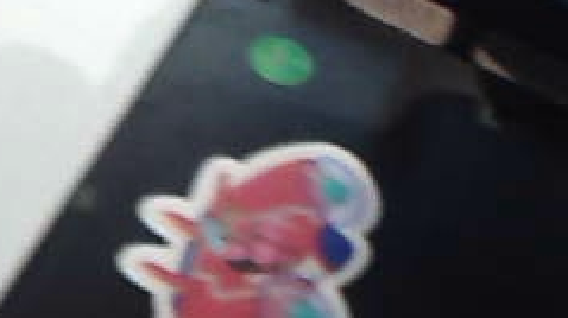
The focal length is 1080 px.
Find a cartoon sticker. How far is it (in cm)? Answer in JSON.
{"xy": [260, 250], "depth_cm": 15.6}
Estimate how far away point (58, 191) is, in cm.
18.1
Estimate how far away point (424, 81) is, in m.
0.181
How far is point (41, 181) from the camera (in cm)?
18.1
